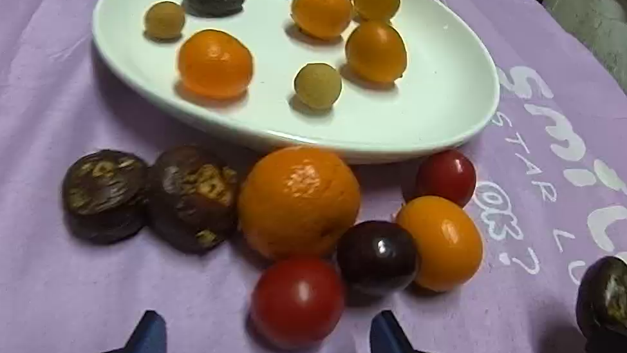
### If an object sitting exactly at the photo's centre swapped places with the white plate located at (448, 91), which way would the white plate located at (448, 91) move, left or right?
Left.

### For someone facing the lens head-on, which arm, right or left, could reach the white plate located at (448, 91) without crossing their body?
Left.

